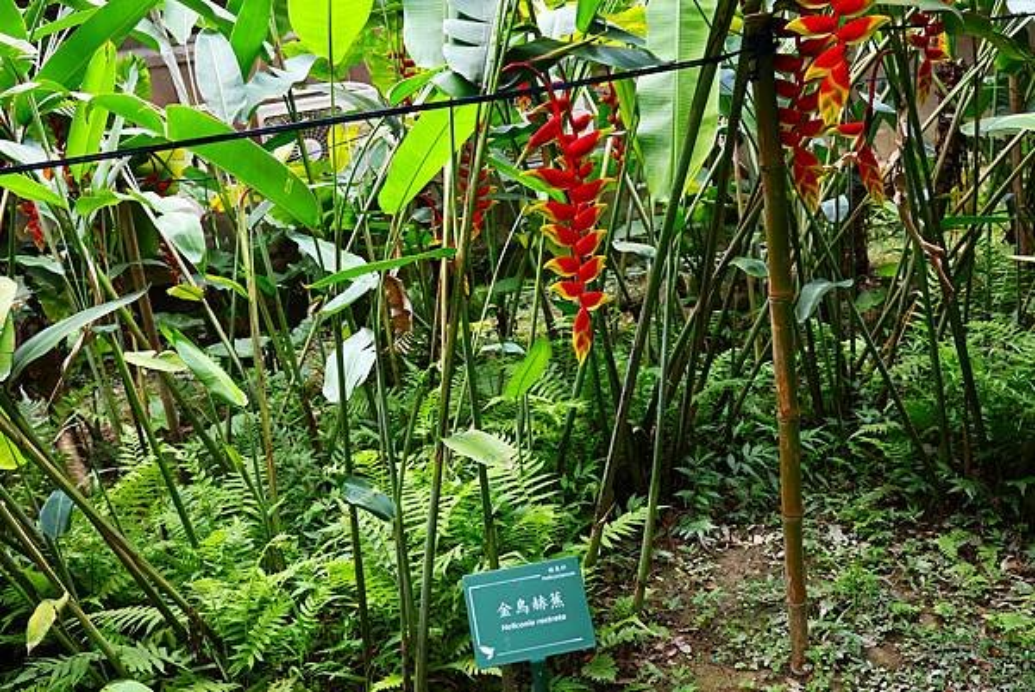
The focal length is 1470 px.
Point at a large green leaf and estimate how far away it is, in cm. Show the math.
Location: (245, 163)
Opposite edges: (166, 109), (318, 213)
Size in the image = sqrt((318 - 166)^2 + (213 - 109)^2) = 184 px
True size ≈ 30.5 cm
Depth = focal length * true size / size in the image = 1470 * 30.5 / 184 = 243.7 cm
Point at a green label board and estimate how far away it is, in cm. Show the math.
Location: (528, 613)
Opposite edges: (470, 623), (585, 603)
Size in the image = sqrt((585 - 470)^2 + (623 - 603)^2) = 117 px
True size ≈ 21.7 cm
Depth = focal length * true size / size in the image = 1470 * 21.7 / 117 = 272.6 cm
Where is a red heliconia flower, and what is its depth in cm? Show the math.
Location: (573, 211)
Opposite edges: (566, 97), (583, 359)
Size in the image = sqrt((583 - 566)^2 + (359 - 97)^2) = 263 px
True size ≈ 46.1 cm
Depth = focal length * true size / size in the image = 1470 * 46.1 / 263 = 257.7 cm
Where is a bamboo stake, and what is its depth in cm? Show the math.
Location: (782, 327)
Opposite edges: (756, 6), (797, 673)
Size in the image = sqrt((797 - 756)^2 + (673 - 6)^2) = 668 px
True size ≈ 118.2 cm
Depth = focal length * true size / size in the image = 1470 * 118.2 / 668 = 260.1 cm
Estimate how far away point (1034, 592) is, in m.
3.288
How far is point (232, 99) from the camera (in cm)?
284.1
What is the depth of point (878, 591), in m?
3.325
